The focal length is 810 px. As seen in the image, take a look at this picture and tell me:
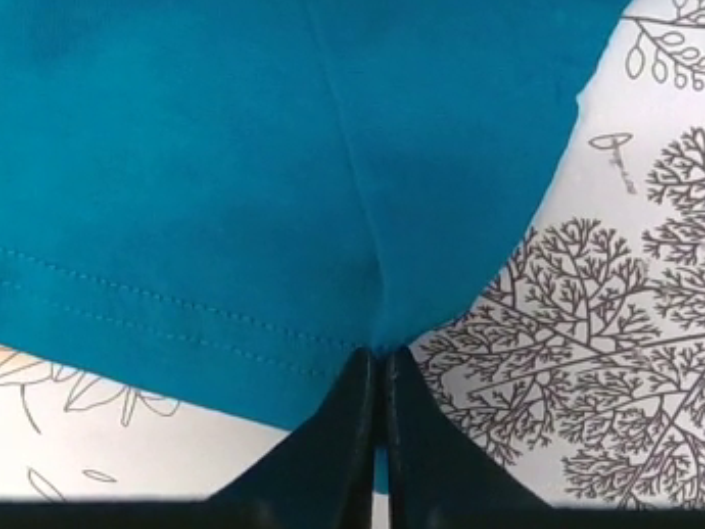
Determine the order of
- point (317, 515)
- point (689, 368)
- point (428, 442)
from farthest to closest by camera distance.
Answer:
1. point (689, 368)
2. point (428, 442)
3. point (317, 515)

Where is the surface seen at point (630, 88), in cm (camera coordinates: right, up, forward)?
(4.4, 2.8, 12.5)

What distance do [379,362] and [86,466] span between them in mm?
76

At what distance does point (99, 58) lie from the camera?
0.439ft

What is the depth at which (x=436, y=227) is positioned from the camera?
0.138 m

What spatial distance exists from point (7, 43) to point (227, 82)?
0.037m

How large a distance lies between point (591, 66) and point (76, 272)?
9.9 cm

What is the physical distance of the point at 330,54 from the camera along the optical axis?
12.8 centimetres

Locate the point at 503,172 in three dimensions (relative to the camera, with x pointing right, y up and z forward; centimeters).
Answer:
(2.5, 1.5, 13.2)

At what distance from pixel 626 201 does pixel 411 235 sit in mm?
37

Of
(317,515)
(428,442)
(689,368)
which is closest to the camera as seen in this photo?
(317,515)

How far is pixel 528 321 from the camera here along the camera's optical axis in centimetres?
14.5

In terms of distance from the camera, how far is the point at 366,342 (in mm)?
149

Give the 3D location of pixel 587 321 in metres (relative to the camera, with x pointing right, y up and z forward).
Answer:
(0.043, -0.010, 0.143)

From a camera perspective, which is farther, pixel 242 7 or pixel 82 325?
pixel 82 325

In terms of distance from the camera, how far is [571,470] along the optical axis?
0.158 m

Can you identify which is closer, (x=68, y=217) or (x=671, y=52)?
(x=671, y=52)

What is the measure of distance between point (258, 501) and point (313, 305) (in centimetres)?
7.3

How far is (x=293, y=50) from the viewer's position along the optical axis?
0.424 feet

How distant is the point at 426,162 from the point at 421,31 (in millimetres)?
21

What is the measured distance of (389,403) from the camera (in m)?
0.115

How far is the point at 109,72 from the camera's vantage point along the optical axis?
0.135m
